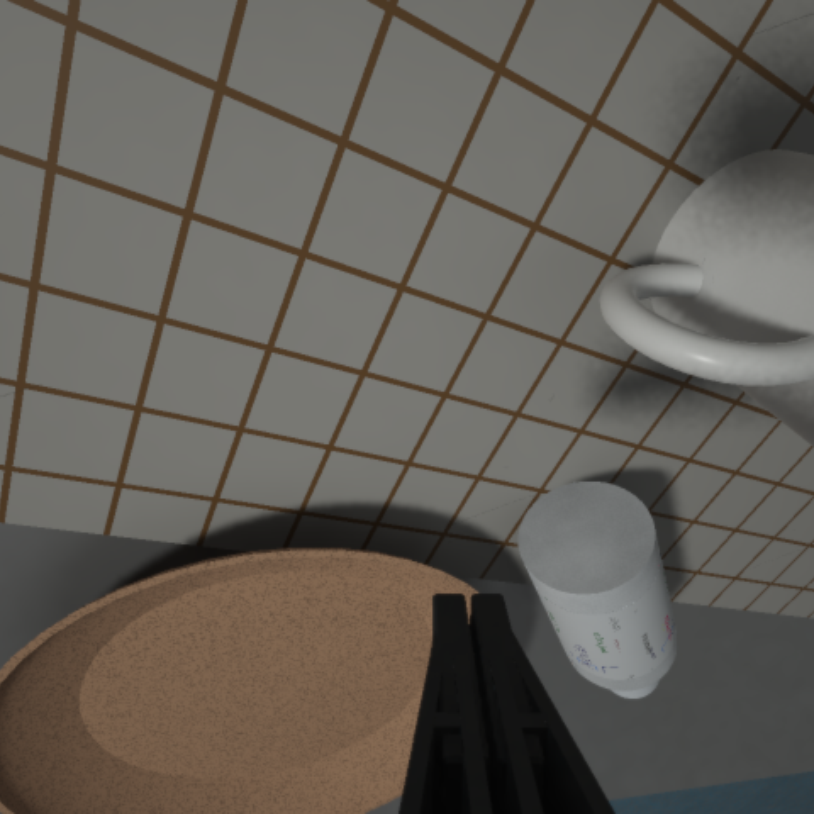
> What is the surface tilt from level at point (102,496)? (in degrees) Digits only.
0
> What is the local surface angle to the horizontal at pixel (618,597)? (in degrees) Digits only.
4
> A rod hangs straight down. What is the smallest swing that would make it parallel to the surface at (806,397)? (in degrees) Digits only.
1
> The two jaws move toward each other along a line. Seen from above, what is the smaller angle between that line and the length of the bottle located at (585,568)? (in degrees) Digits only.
67
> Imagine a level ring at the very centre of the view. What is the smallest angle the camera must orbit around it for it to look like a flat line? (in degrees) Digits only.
53
